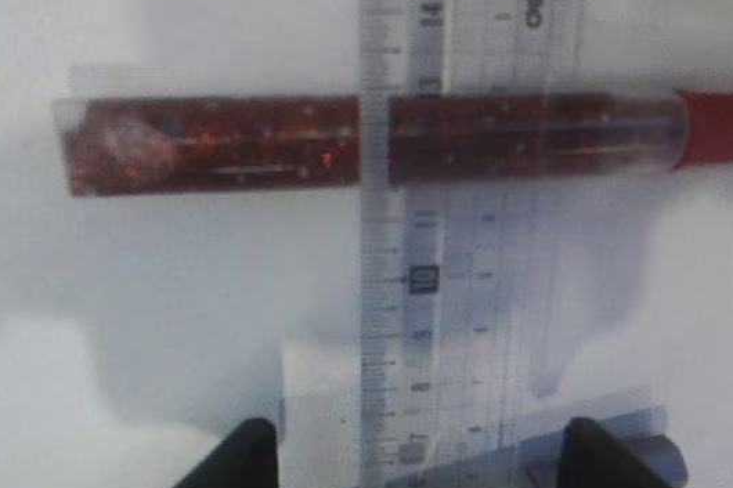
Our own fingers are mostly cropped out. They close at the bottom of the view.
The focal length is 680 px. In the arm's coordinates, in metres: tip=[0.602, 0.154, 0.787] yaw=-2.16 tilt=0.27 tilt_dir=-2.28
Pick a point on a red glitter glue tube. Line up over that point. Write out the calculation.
Red glitter glue tube: at (127, 144)
Going straight down, the gripper lands at: (398, 418)
Error right in the picture ≈ -0.041 m
Error up in the picture ≈ 0.057 m
Picture right, in the arm's axes = (cos(yaw), sin(yaw)) = (cos(-2.16), sin(-2.16)) = (-0.556, -0.831)
Picture up, in the arm's axes = (-sin(yaw), cos(yaw)) = (0.831, -0.556)
Move = error right × picture right + error up × picture up = -0.041 × (-0.556, -0.831) + 0.057 × (0.831, -0.556) = (0.070, 0.002) m
Target = tip + move = (0.602, 0.154) + (0.070, 0.002) = (0.672, 0.156) m
Distance to move = √(0.070² + 0.002²) = 0.070 m
Lined up to begin with (within 0.02 m)? 0.070 ≥ 0.02, so no
